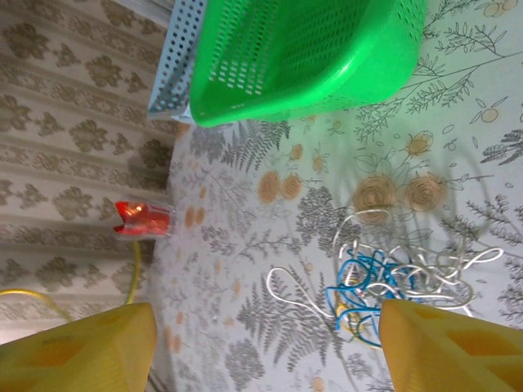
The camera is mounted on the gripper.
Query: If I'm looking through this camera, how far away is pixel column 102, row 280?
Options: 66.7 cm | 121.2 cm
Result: 66.7 cm
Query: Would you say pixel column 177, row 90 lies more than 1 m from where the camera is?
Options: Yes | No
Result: No
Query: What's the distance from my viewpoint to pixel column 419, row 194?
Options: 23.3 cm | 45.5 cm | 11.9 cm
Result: 23.3 cm
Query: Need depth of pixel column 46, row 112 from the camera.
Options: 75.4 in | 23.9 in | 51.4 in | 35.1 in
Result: 23.9 in
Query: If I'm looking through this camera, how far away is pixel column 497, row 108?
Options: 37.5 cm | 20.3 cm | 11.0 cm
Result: 20.3 cm
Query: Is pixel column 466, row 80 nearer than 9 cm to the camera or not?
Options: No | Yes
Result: No
